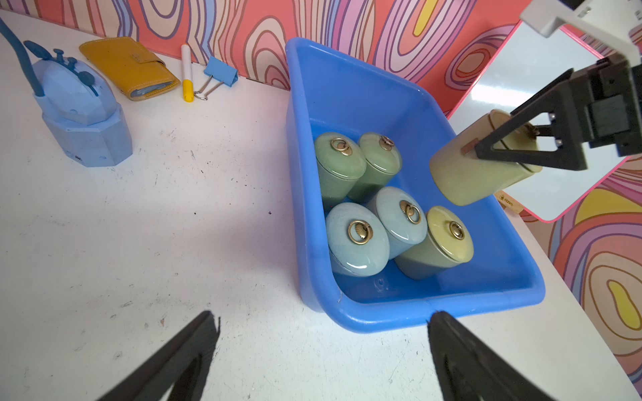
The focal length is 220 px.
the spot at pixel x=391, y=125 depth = 50cm
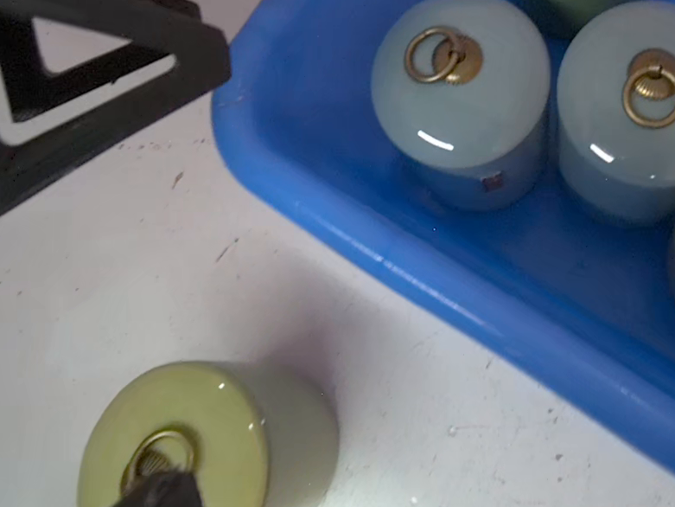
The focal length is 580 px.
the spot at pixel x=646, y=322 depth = 28cm
